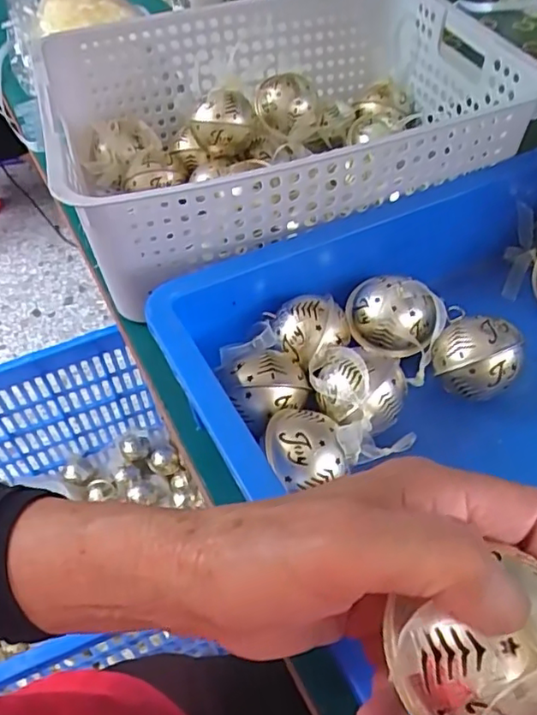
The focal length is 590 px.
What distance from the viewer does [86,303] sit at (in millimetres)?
1574

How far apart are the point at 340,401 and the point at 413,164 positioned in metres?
0.178

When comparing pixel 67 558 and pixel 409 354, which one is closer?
pixel 67 558

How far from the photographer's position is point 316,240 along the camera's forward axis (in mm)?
389

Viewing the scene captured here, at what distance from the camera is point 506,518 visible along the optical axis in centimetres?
17.7

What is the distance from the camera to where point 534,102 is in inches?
15.98

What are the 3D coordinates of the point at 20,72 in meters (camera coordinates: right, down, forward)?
(-0.296, -0.340, 0.715)

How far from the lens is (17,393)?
92.4 centimetres

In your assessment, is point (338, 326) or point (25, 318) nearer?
point (338, 326)

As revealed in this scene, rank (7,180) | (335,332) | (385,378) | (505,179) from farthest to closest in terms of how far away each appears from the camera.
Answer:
(7,180)
(505,179)
(335,332)
(385,378)

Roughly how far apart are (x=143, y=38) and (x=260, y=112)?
0.397 ft

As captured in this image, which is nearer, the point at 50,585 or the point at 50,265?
the point at 50,585

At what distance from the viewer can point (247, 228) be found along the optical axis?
39.8cm

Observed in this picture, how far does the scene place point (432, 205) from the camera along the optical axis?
0.413 metres

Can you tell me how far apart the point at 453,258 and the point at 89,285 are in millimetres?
1317

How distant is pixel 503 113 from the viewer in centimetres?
40.3

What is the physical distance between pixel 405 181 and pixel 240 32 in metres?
0.233

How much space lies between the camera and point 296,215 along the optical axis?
0.406 meters

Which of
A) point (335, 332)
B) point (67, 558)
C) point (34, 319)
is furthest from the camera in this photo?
point (34, 319)

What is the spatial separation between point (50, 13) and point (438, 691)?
0.810 m

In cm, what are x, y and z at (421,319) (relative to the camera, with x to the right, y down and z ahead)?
(9.8, -2.4, 38.5)

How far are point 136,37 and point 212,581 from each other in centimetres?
49.9

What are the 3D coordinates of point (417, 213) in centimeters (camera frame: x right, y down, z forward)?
(10.1, -9.7, 41.2)
